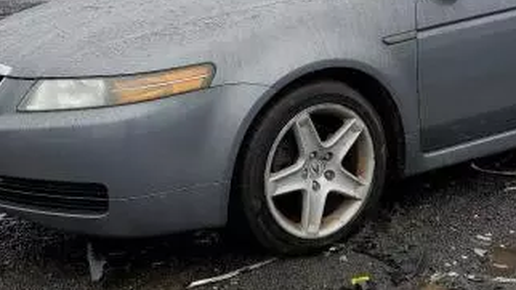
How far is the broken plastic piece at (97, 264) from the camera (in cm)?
336.1
